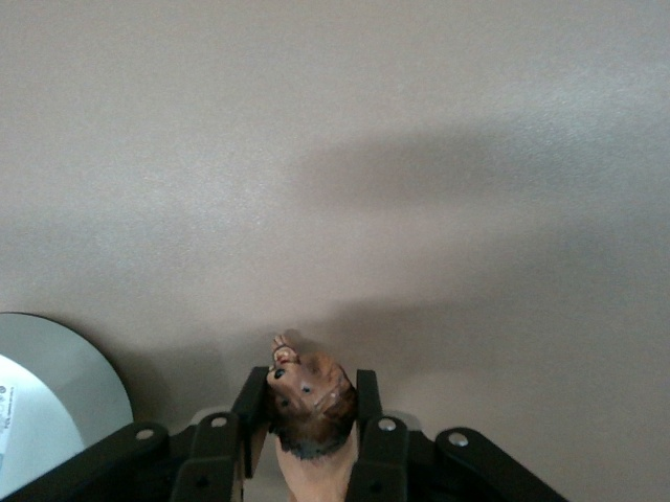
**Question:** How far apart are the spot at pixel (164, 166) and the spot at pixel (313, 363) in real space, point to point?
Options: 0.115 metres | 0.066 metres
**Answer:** 0.115 metres

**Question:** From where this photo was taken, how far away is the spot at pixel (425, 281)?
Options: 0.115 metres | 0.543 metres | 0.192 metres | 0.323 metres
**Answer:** 0.192 metres

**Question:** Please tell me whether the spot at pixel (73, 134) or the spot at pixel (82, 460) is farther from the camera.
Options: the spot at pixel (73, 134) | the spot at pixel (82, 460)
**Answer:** the spot at pixel (73, 134)

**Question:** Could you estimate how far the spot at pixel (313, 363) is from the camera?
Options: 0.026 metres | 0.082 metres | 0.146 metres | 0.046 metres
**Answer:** 0.146 metres

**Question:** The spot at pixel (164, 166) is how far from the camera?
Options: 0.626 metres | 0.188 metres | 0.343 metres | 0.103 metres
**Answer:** 0.188 metres

